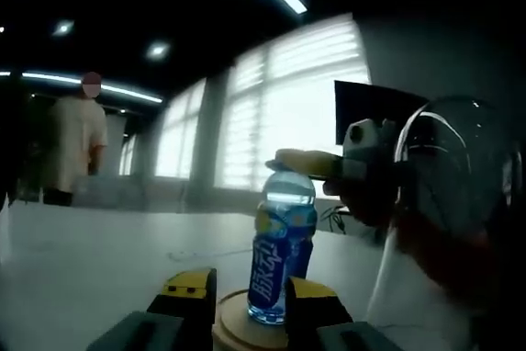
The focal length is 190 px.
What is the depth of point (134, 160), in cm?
496.2
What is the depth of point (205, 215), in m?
1.107
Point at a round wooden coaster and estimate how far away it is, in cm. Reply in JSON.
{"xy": [252, 342], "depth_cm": 16.3}
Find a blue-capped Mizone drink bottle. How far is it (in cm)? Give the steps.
Location: (287, 214)
Edge pixels: (253, 245), (310, 250)
Size in the image = √((310 − 253)² + (250 − 245)²) = 57 px
Physical size ≈ 6.3 cm
Distance from the camera = focal length × physical size / size in the image = 190 × 6.3 / 57 = 21.0 cm
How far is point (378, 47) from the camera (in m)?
1.054
